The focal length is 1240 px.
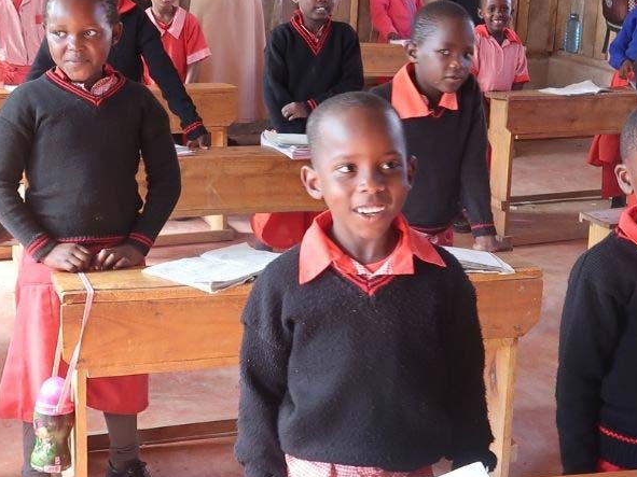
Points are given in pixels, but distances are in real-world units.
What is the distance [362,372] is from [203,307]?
1037mm

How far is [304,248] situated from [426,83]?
1.60m

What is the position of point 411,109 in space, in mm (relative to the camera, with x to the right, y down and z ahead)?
(271, -377, 3616)

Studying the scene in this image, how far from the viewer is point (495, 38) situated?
7.22 meters

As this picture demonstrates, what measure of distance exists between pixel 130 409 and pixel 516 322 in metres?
1.08

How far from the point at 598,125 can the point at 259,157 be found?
8.69 feet

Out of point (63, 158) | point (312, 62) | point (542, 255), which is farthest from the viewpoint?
point (542, 255)

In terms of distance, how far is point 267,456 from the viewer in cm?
218

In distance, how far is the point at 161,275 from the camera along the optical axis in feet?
10.0

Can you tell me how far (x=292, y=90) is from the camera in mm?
5527

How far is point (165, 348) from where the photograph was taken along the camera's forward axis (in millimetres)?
3070

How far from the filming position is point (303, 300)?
6.91ft

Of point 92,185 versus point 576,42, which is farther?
point 576,42

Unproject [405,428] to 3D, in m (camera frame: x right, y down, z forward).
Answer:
(0.15, 0.33, 2.12)

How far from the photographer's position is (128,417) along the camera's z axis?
11.4 ft

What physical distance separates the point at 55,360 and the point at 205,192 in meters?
1.95

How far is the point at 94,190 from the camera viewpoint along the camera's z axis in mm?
3139

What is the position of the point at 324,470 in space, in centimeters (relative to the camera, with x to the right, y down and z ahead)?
(1, 41, 218)

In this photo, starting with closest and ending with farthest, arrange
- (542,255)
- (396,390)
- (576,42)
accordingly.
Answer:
(396,390) < (542,255) < (576,42)

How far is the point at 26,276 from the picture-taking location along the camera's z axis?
3181mm

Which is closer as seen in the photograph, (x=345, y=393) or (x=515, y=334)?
(x=345, y=393)

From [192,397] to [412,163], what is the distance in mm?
2444

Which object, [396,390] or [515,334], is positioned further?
[515,334]
